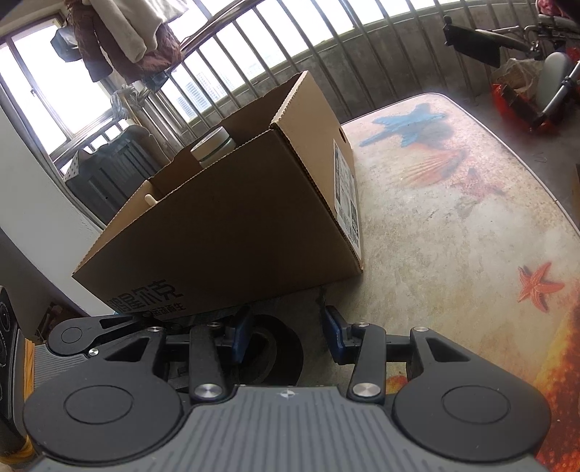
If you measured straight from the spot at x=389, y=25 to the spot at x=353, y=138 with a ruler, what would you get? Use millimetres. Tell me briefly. ~1274 mm
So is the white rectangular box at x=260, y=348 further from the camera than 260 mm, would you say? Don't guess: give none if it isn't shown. none
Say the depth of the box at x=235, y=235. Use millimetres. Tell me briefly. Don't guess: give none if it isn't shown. Somewhere near 165 mm.
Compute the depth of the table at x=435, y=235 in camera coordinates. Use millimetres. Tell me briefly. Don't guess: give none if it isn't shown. Estimated at 161 mm.
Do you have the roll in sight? yes
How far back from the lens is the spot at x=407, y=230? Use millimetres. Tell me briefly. 179 mm from the camera.
